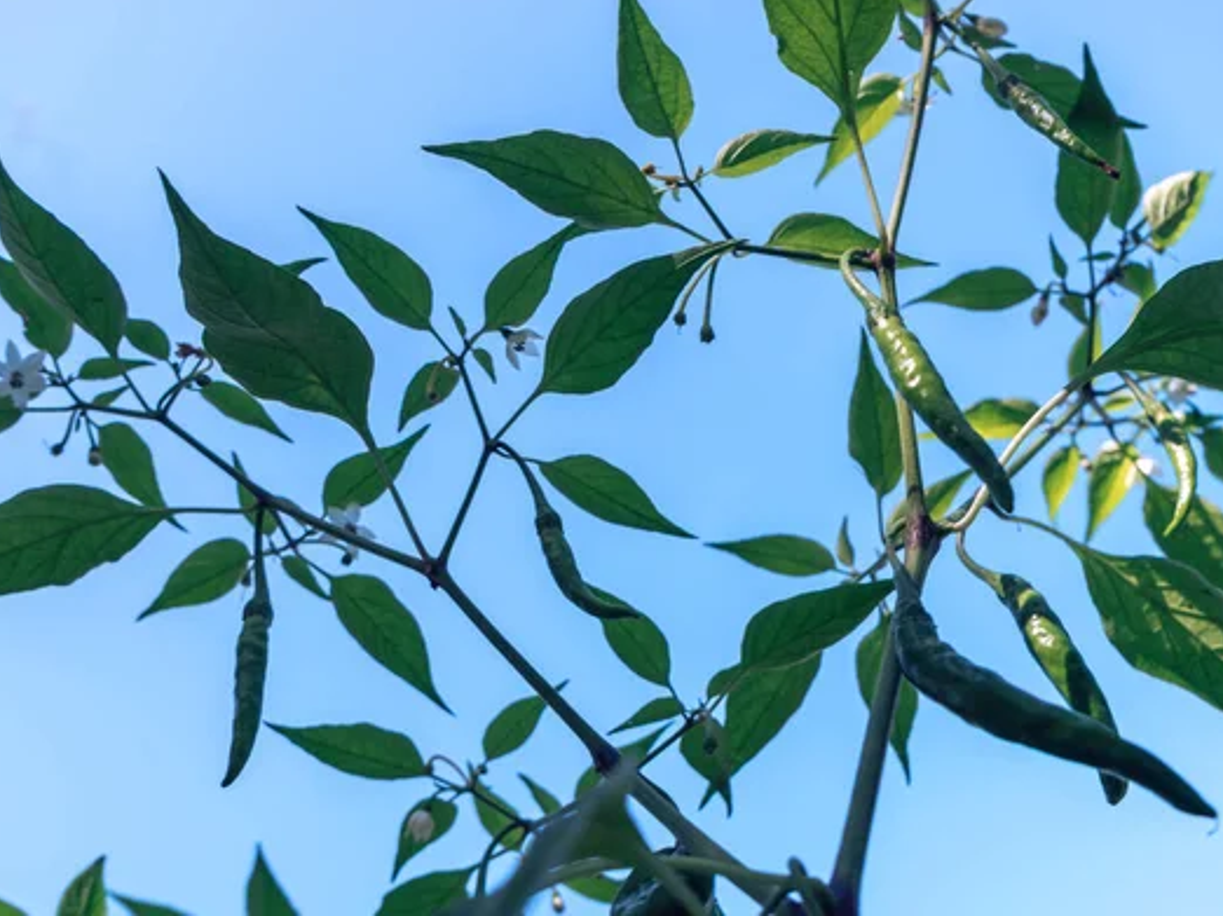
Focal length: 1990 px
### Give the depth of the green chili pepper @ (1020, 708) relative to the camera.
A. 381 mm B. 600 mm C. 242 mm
A

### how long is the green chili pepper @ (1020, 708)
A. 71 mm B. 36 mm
A

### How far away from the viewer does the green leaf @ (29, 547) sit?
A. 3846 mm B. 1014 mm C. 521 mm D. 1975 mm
C

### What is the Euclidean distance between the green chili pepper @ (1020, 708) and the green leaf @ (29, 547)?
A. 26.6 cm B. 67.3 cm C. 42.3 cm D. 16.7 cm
A

